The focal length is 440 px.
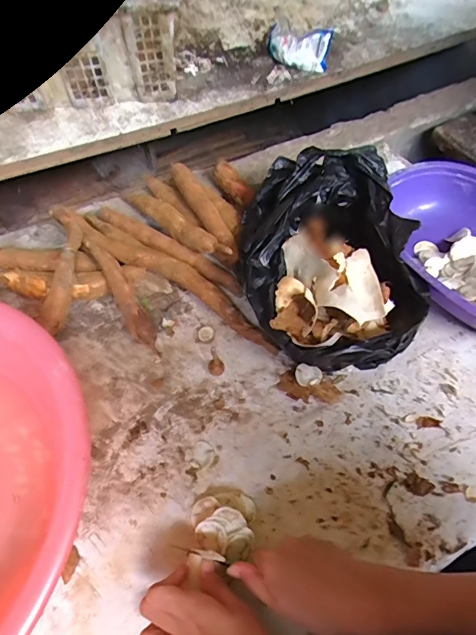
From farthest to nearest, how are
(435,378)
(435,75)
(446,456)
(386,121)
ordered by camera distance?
(435,75) → (386,121) → (435,378) → (446,456)

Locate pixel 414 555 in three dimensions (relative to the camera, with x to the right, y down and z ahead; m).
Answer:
(0.166, 0.224, 0.413)

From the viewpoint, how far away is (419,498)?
0.440m

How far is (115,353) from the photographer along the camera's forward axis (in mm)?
554

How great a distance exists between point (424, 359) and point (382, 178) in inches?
9.31

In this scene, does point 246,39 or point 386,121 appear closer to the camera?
point 386,121

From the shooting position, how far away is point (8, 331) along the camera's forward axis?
438mm

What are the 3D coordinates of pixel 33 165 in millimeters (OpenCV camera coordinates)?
(-333, -246, 711)

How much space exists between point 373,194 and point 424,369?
228 millimetres

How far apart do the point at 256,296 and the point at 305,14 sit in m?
0.828

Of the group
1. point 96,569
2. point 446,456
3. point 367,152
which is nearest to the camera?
point 96,569

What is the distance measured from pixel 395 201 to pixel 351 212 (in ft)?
0.287

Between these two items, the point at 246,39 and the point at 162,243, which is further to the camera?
the point at 246,39

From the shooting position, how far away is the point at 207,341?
552 mm

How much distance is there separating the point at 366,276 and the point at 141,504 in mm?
363

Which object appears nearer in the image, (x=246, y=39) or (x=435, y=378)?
(x=435, y=378)

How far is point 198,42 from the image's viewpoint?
92.4 centimetres

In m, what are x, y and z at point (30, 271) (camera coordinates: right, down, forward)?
(-0.275, -0.060, 0.581)

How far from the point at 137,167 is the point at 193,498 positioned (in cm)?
132.0

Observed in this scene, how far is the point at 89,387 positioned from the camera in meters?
0.523

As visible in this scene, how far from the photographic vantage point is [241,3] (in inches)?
40.20

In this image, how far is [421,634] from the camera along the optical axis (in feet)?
0.921

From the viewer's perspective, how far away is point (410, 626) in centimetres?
28.3
